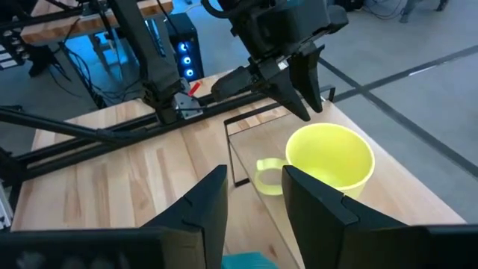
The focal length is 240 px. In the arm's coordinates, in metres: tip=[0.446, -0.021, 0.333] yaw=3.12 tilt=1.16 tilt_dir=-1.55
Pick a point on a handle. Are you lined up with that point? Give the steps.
Handle: pixel (269, 164)
Where the gripper would land if lowered vertically: below the picture
Error right in the picture ≈ 0.013 m
Error up in the picture ≈ 0.108 m
Picture right, in the arm's axes = (cos(yaw), sin(yaw)) = (cos(3.12), sin(3.12)) = (-1.000, 0.022)
Picture up, in the arm's axes = (-sin(yaw), cos(yaw)) = (-0.022, -1.000)
Move = error right * picture right + error up * picture up = 0.013 * (-1.000, 0.022) + 0.108 * (-0.022, -1.000) = (-0.015, -0.108) m
New position = tip + move = (0.446, -0.021) + (-0.015, -0.108) = (0.431, -0.129) m
Length of the move = sqrt((-0.015)^2 + (-0.108)^2) = 0.109 m
Lined up (within 0.02 m)? 0.109 >= 0.02, so no
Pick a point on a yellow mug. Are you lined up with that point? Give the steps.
Yellow mug: pixel (327, 150)
Where the gripper would land if lowered vertically: below the picture
Error right in the picture ≈ 0.081 m
Error up in the picture ≈ 0.125 m
Picture right, in the arm's axes = (cos(yaw), sin(yaw)) = (cos(3.12), sin(3.12)) = (-1.000, 0.022)
Picture up, in the arm's axes = (-sin(yaw), cos(yaw)) = (-0.022, -1.000)
Move = error right * picture right + error up * picture up = 0.081 * (-1.000, 0.022) + 0.125 * (-0.022, -1.000) = (-0.084, -0.123) m
New position = tip + move = (0.446, -0.021) + (-0.084, -0.123) = (0.362, -0.144) m
Length of the move = sqrt((-0.084)^2 + (-0.123)^2) = 0.149 m
Lined up (within 0.02 m)? 0.149 >= 0.02, so no
